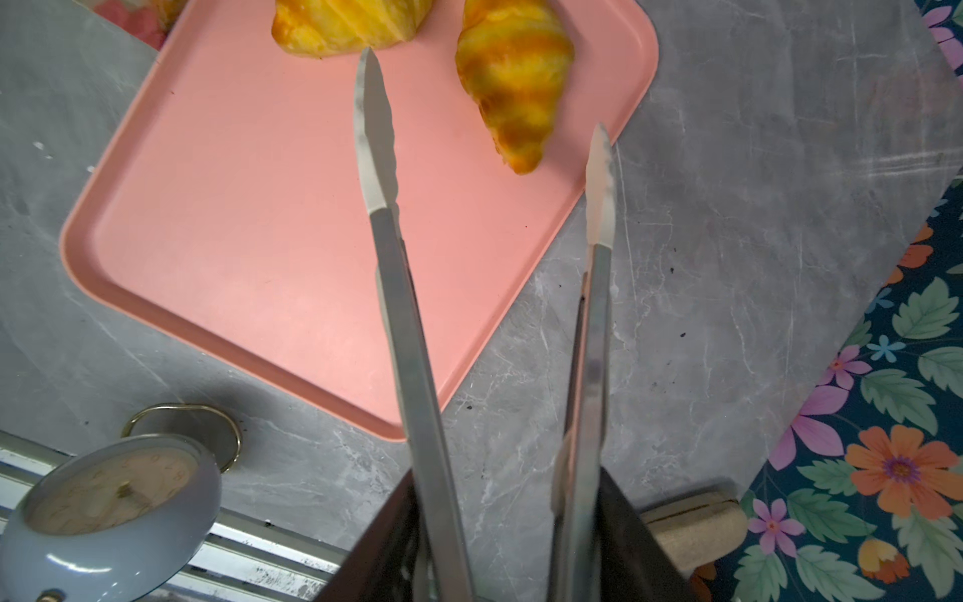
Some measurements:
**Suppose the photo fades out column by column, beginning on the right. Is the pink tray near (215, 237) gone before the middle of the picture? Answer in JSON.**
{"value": "no"}

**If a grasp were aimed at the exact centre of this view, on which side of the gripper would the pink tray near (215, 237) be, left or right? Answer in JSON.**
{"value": "left"}

